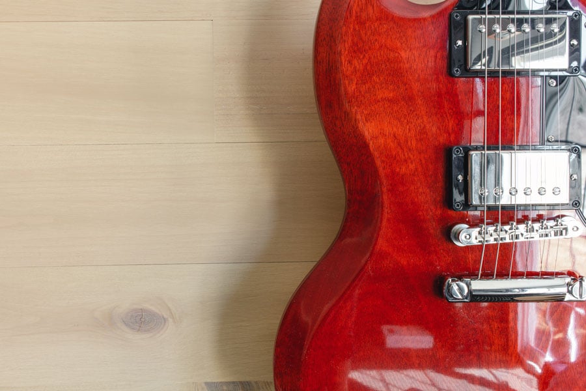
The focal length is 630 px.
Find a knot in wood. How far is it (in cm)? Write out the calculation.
Pixel: (143, 320)
Opposite edges: (122, 318), (166, 322)
Apparent size = √((166 - 122)² + (322 - 318)²) = 44 px
True size ≈ 3.6 cm
Distance from the camera = focal length × true size / apparent size = 630 × 3.6 / 44 = 51.5 cm
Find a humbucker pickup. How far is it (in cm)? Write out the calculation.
Pixel: (516, 178)
Opposite edges: (452, 178), (581, 176)
Apparent size = √((581 - 452)² + (178 - 176)²) = 129 px
True size ≈ 8.5 cm
Distance from the camera = focal length × true size / apparent size = 630 × 8.5 / 129 = 41.5 cm
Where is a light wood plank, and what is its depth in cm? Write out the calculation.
Pixel: (264, 81)
Opposite edges: (256, 20), (273, 140)
Apparent size = √((273 - 256)² + (140 - 20)²) = 121 px
True size ≈ 9.8 cm
Distance from the camera = focal length × true size / apparent size = 630 × 9.8 / 121 = 51.0 cm
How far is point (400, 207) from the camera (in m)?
0.418
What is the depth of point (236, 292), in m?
0.515
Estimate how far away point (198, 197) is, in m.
0.511
